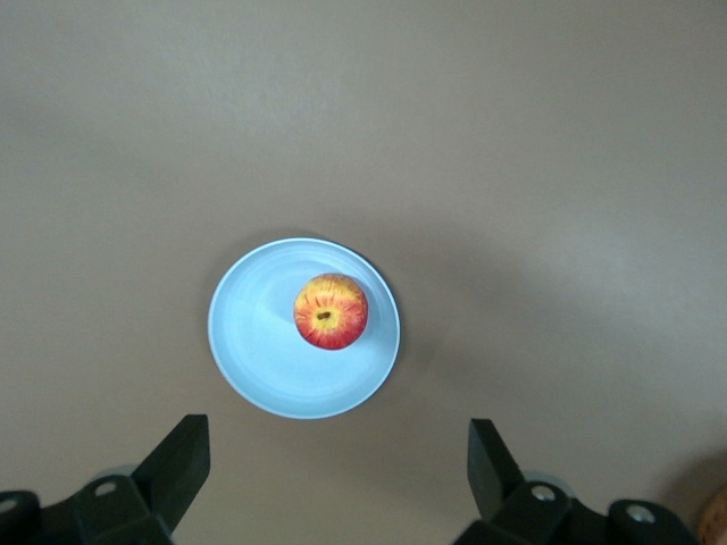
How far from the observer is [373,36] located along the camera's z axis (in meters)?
0.418

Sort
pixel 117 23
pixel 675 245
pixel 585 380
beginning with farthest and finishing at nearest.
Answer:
pixel 585 380 > pixel 675 245 > pixel 117 23

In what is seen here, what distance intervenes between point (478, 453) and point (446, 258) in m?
0.340

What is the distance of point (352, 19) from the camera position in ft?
1.360

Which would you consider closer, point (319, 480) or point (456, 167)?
point (456, 167)

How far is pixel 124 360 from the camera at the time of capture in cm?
49.1

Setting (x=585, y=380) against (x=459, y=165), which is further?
(x=585, y=380)

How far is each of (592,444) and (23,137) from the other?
70.1 centimetres

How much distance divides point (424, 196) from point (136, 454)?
44.7 centimetres

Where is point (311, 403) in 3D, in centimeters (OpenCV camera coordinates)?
(-6.1, 14.0, 48.6)

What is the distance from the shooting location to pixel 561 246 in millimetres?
462

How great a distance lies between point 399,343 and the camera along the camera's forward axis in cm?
48.7

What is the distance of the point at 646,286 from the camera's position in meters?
0.472

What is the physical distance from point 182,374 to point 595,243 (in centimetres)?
47.3

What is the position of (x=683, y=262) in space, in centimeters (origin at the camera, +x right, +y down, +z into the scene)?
(33.7, -1.6, 46.6)

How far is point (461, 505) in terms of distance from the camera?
532 millimetres

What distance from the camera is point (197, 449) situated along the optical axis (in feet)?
0.460

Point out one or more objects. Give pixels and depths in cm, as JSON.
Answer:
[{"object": "apple", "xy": [331, 310], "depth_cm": 41.4}, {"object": "pale blue plate", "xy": [261, 352], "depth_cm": 48.3}]
